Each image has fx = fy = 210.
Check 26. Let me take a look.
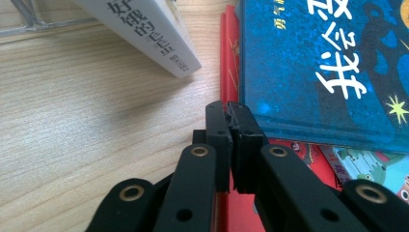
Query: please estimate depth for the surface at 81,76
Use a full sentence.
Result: In camera coordinates, the surface at 81,76 has a depth of 0.116 meters.
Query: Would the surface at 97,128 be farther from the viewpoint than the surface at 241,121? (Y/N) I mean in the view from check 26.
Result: Y.
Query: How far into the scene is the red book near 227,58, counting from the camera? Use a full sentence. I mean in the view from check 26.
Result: The distance between the lens and the red book near 227,58 is 0.130 meters.
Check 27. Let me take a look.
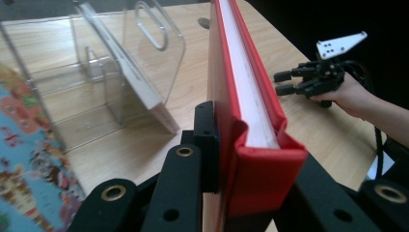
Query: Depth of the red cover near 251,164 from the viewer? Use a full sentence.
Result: The photo places the red cover near 251,164 at a depth of 0.051 meters.
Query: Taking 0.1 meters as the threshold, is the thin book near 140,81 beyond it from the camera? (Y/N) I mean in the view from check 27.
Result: Y.
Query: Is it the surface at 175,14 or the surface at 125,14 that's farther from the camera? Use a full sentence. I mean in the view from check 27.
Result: Between the surface at 175,14 and the surface at 125,14, the object deeper in the scene is the surface at 175,14.
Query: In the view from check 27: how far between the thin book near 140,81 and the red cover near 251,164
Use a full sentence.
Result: The Euclidean distance from the thin book near 140,81 to the red cover near 251,164 measures 0.199 meters.
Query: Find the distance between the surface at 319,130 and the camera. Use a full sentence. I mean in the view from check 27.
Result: The estimated depth of the surface at 319,130 from the camera is 0.479 meters.
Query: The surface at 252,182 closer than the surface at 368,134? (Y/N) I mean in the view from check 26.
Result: Y.
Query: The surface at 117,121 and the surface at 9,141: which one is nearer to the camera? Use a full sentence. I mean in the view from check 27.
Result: Looking at the surface at 117,121 and the surface at 9,141, what sits nearer the lens is the surface at 9,141.
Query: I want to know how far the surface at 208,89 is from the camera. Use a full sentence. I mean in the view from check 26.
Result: From the lens, the surface at 208,89 is about 0.133 meters away.
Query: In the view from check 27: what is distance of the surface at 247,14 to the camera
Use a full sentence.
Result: From the lens, the surface at 247,14 is about 0.666 meters away.
